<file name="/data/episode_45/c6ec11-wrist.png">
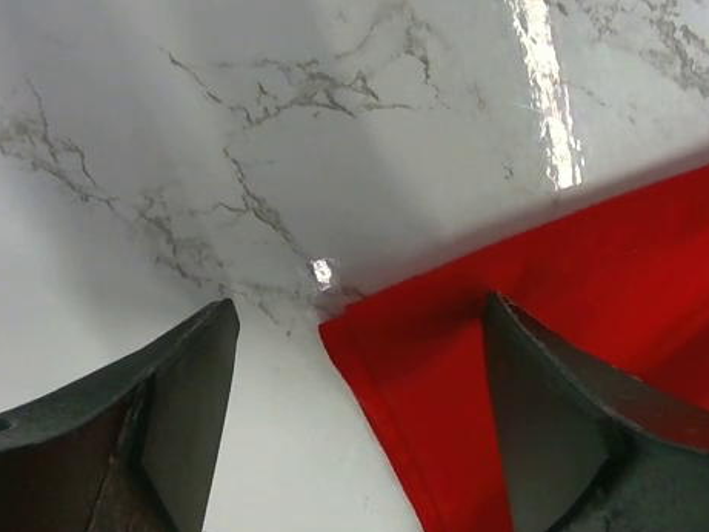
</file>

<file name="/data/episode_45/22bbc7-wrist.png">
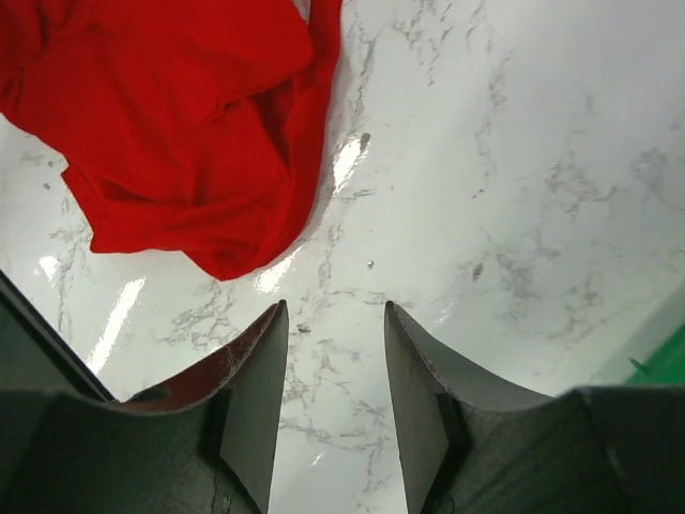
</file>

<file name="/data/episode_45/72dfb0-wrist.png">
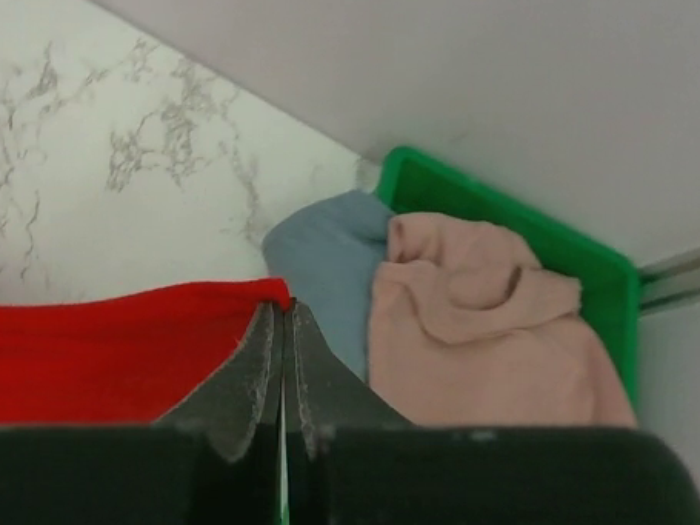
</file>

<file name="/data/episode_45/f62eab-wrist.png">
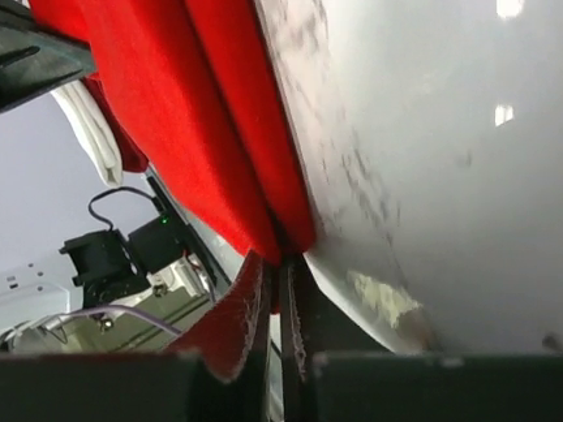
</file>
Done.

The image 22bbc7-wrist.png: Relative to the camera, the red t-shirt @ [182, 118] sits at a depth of 36 cm.
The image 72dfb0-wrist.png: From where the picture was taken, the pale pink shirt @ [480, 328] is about 45 cm away.
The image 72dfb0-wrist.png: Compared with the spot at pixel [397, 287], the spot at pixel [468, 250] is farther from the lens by 7 cm.
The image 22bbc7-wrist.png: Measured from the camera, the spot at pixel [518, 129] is 28 cm away.
